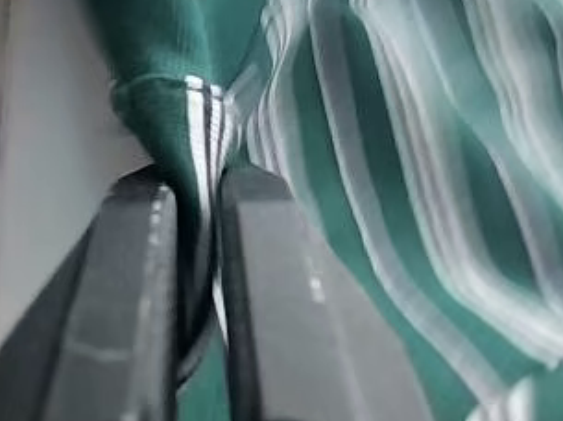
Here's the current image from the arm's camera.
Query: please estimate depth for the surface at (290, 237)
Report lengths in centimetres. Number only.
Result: 7.1
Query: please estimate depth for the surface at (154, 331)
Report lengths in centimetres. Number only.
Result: 6.0
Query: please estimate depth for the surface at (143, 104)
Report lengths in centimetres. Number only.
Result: 9.2
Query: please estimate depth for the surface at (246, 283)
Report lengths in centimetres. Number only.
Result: 6.4
